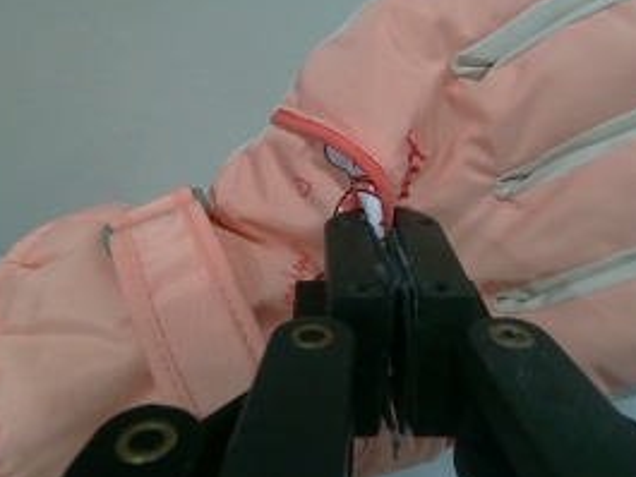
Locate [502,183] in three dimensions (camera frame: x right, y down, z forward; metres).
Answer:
(0.045, -0.014, 0.125)

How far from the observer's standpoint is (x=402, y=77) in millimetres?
120

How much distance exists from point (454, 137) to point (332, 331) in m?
0.071

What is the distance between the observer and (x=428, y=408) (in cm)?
8.1

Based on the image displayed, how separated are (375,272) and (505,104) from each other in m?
0.058

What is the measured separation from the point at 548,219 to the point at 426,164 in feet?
0.103

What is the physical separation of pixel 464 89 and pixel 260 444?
3.89 inches

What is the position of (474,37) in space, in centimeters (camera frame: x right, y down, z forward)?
(3.7, -4.8, 12.2)

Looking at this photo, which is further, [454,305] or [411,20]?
[411,20]

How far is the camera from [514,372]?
0.064 metres

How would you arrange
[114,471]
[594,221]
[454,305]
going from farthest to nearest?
[594,221]
[454,305]
[114,471]

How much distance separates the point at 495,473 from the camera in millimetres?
65

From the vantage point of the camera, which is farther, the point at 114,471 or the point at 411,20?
the point at 411,20

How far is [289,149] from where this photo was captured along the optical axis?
0.127 meters

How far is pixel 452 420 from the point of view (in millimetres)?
81

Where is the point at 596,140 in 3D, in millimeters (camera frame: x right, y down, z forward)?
(65, -23, 118)

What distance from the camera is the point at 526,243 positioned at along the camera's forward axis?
121mm

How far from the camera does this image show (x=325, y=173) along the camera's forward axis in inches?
4.84

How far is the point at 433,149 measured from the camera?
5.05 inches

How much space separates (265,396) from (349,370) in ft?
0.037

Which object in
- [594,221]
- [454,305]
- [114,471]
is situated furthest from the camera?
[594,221]

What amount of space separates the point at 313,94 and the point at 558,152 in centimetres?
5.9

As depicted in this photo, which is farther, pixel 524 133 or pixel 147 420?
pixel 524 133
